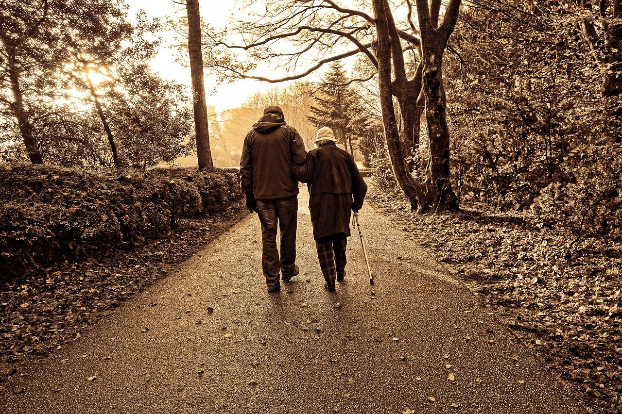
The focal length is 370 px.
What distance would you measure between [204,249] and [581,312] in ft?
20.4

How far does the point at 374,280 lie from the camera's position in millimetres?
5086

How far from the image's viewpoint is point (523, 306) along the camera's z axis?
4.05 meters

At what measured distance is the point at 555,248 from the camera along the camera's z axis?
17.5 feet

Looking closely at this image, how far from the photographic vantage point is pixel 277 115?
15.7 feet

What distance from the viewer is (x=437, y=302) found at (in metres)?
4.25

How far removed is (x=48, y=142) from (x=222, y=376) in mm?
9954

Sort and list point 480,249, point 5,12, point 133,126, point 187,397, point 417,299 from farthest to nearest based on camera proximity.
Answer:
point 133,126, point 5,12, point 480,249, point 417,299, point 187,397

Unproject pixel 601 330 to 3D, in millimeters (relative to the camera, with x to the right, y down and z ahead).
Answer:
(2692, 1149, 3402)

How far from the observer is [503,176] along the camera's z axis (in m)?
7.91

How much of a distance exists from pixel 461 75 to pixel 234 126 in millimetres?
57334

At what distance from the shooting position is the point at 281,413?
2.61 metres

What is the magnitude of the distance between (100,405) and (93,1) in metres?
11.9

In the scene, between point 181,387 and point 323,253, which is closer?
point 181,387

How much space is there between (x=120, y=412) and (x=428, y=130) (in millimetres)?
7998

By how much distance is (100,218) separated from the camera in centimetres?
608

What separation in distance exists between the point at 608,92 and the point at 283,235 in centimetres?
537

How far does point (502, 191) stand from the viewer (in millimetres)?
8008

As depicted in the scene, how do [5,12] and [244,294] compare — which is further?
[5,12]

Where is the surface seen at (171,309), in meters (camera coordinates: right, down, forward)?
(-1.73, 1.27, 4.55)

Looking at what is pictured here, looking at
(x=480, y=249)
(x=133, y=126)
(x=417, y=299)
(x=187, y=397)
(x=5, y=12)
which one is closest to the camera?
(x=187, y=397)

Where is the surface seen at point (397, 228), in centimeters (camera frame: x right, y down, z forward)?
(200, 50, 845)

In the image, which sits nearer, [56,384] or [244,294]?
[56,384]
